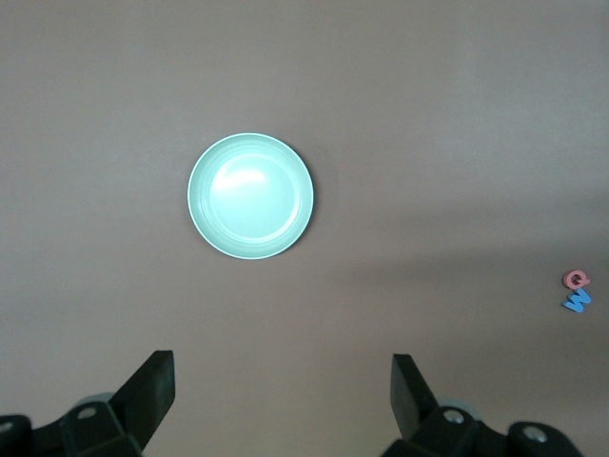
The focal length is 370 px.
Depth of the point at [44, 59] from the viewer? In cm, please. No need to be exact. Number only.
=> 58
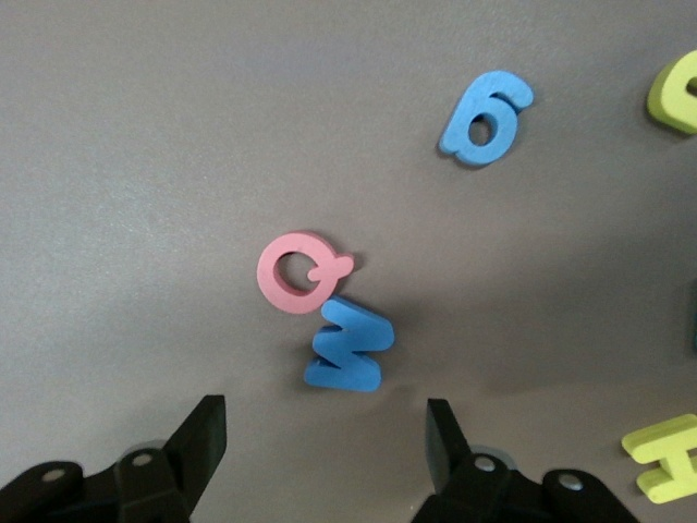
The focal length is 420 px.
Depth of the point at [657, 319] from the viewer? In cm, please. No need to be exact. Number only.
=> 17
